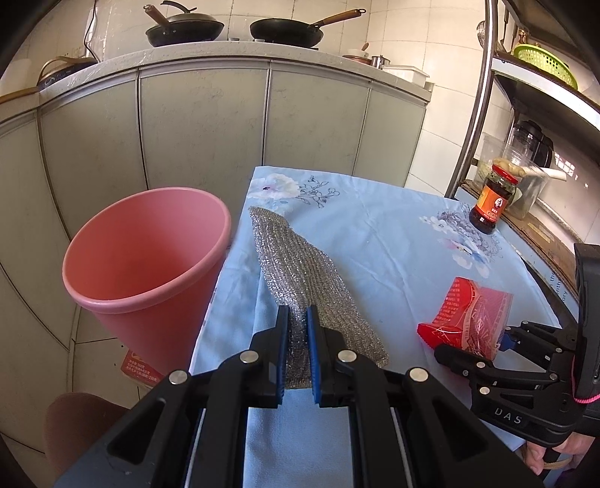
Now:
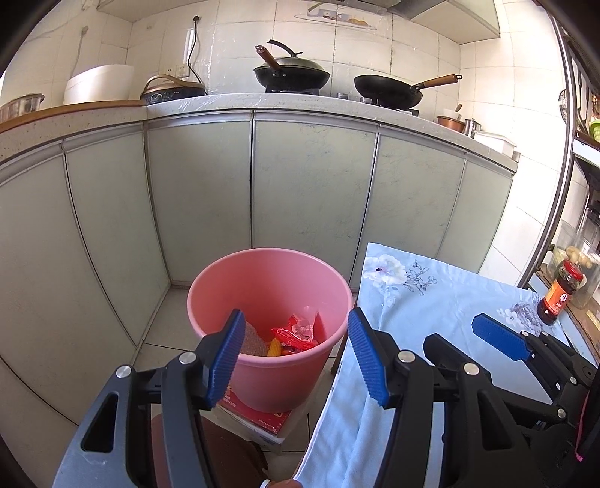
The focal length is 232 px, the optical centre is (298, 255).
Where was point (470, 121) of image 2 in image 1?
[377, 57]
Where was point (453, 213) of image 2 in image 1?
[361, 142]
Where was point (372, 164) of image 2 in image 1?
[265, 102]
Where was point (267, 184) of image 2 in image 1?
[157, 141]
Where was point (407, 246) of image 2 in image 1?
hidden
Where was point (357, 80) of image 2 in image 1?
[253, 27]
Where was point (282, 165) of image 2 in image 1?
[169, 117]
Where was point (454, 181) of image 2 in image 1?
[358, 111]
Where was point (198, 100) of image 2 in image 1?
[85, 71]
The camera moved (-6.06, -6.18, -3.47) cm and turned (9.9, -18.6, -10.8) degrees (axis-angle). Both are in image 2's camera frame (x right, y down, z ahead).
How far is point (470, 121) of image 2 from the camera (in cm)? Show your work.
Same point in image 1: (377, 57)
Lens distortion: too large to triangulate
Depth ≈ 81.6 cm
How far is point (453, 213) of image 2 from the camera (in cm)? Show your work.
Same point in image 1: (361, 142)
Lens distortion: too large to triangulate
Depth ≈ 79.4 cm
